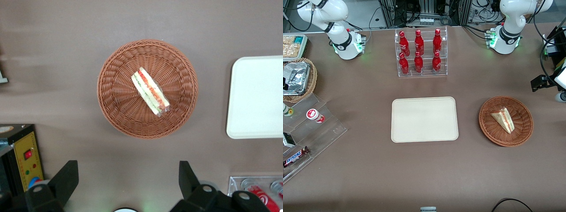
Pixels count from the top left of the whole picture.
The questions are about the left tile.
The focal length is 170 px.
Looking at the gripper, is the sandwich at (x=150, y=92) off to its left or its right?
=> Right.
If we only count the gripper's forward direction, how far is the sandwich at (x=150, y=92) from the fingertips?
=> 31 cm along the approach axis.
